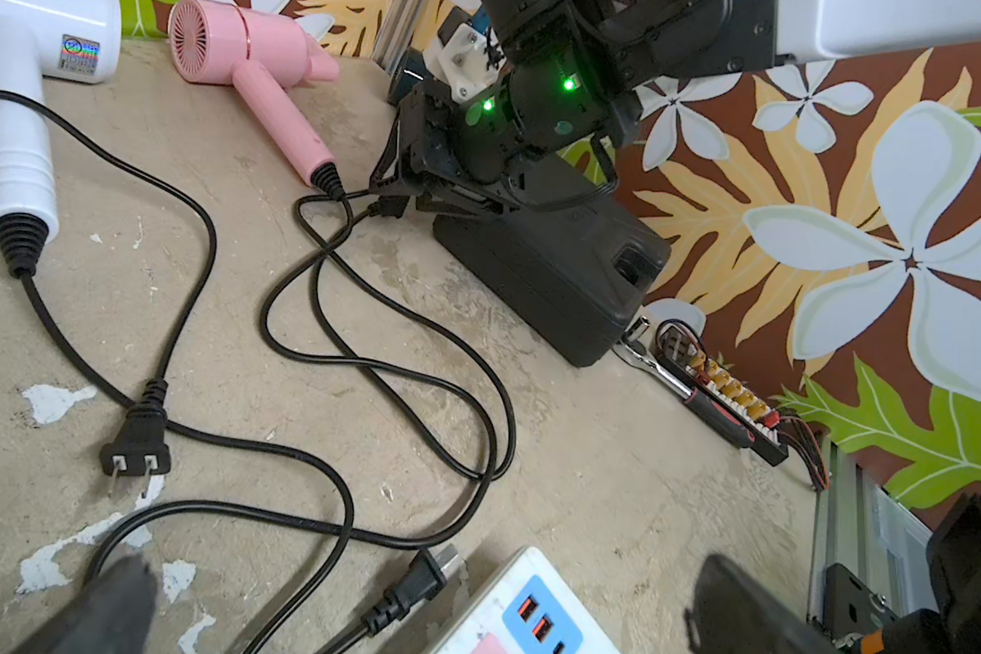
I need the approach-axis distance from the fingertips to the small black plug at (x=133, y=455). Round it. Tell me briefly.
12 cm from the fingertips.
Along the approach direction, how far must the gripper still advance to reach the black case at (x=569, y=263)? Round it. Answer in a sentence.
It's 36 cm.
am i left of the black case at (x=569, y=263)
Reply YES or NO.
YES
quick check: the small black plug at (x=133, y=455) left or right of the tool tip
Tell me briefly.
Should be left.
